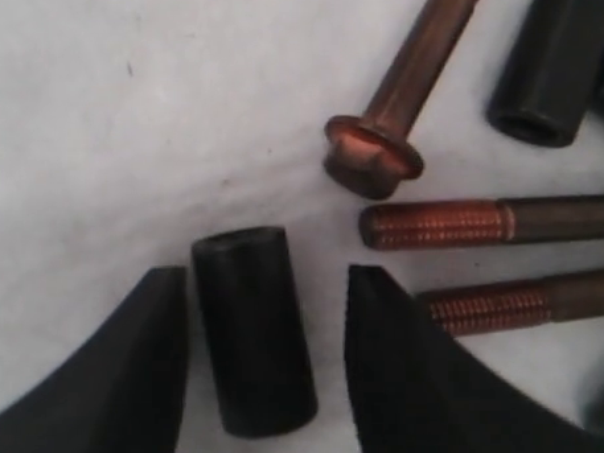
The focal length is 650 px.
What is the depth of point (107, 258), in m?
0.119
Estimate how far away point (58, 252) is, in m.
0.117
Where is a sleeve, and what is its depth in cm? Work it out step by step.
Pixel: (255, 336)
Edge pixels: (207, 342), (303, 324)
Size in pixels = √((303 − 207)² + (342 − 324)²) = 98 px
Actual size ≈ 1.7 cm
Depth = focal length × actual size ÷ size in pixels = 650 × 1.7 ÷ 98 = 11.3 cm
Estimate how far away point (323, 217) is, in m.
0.128
